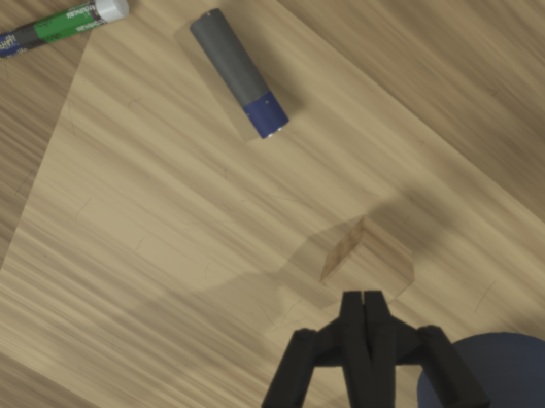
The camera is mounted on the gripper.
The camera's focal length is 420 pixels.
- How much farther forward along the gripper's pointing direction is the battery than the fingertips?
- Around 0.056 m.
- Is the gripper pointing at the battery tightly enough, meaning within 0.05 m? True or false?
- False.
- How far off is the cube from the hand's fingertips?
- Around 0.025 m.
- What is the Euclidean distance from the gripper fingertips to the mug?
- Around 0.097 m.
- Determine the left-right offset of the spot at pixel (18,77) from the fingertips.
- Left: 0.154 m.
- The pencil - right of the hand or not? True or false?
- False.
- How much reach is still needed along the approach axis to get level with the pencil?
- Around 0.073 m.
